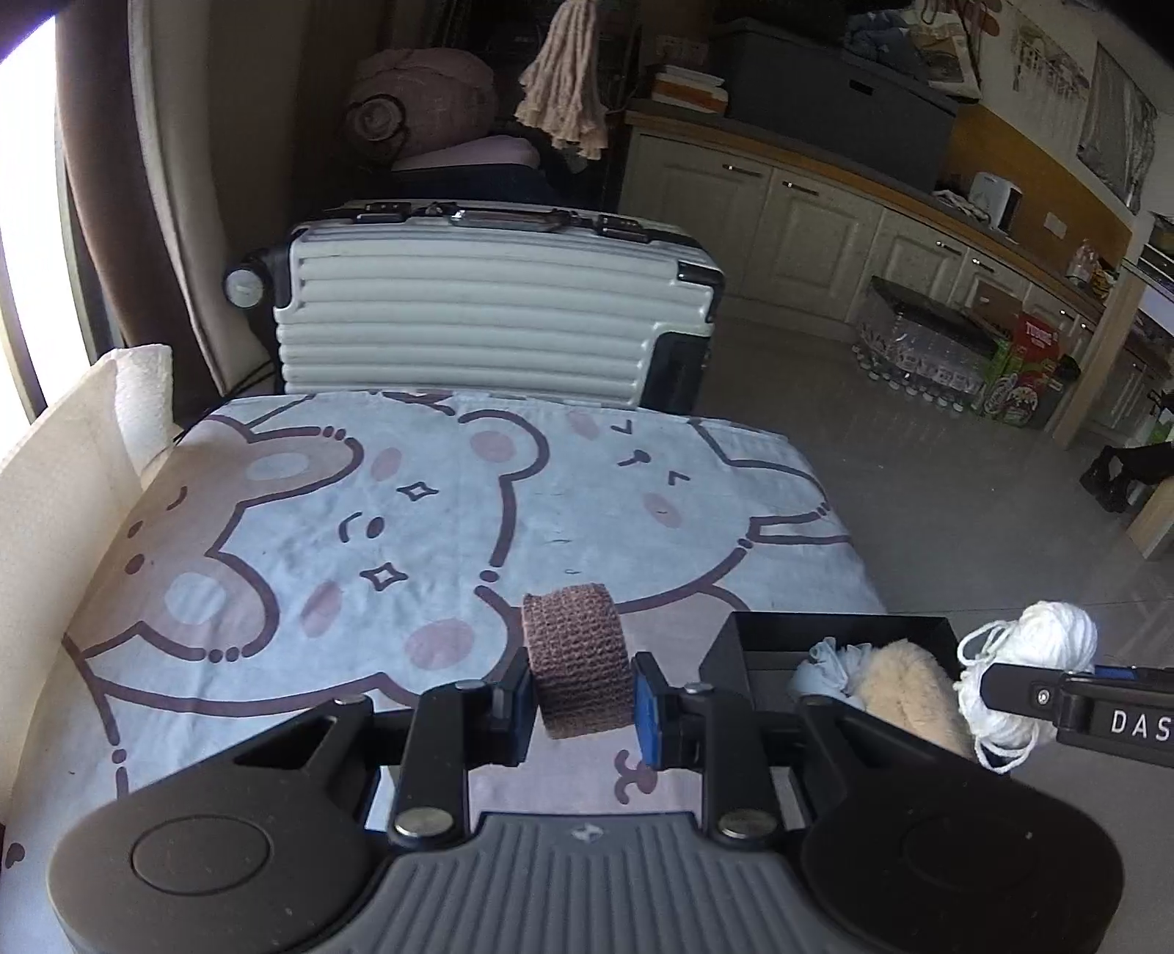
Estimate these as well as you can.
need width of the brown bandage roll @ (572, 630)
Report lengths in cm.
Approximately 2.4 cm.
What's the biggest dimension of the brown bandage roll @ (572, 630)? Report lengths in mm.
Roughly 39 mm.
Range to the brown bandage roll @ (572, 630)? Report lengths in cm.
Looks like 13.5 cm.
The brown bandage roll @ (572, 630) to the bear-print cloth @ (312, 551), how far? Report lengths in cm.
That's roughly 35.6 cm.
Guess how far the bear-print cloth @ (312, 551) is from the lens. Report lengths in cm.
It's 41.3 cm away.
